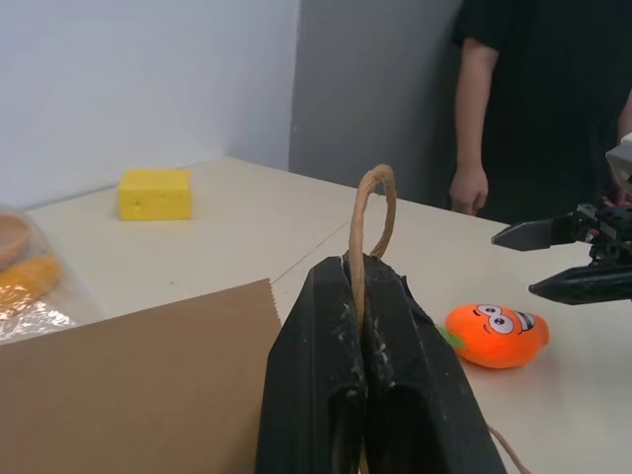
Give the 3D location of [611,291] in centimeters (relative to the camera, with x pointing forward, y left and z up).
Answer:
(23.9, -18.0, -3.3)

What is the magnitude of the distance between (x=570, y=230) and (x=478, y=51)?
68.5 centimetres

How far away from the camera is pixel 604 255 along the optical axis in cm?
27.9

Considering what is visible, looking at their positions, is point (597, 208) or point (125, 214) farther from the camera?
point (125, 214)

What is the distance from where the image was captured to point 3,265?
356mm

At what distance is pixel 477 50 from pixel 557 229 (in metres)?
0.68

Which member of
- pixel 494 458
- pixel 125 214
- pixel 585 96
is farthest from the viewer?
pixel 585 96

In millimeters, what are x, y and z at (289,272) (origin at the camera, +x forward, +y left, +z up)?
(479, 35, -42)

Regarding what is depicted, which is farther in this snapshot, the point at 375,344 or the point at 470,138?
the point at 470,138

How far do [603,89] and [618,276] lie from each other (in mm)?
806

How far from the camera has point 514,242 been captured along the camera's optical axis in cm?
34.4

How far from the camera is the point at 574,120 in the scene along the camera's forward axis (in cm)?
84.9

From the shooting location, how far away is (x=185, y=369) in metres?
0.11

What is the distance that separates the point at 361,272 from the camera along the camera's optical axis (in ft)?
0.25

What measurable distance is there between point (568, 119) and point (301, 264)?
28.69 inches

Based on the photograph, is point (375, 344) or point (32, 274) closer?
point (375, 344)

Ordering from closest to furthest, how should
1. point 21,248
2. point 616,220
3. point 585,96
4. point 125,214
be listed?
1. point 616,220
2. point 21,248
3. point 125,214
4. point 585,96

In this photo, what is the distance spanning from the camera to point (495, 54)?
2.824ft

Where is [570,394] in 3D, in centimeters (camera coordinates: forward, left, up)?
(33.4, -21.6, -13.5)

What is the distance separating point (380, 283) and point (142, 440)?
72mm

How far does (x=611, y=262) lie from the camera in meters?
0.27

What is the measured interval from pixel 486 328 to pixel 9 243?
1.514 feet

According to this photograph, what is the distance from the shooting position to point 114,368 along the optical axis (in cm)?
11.1
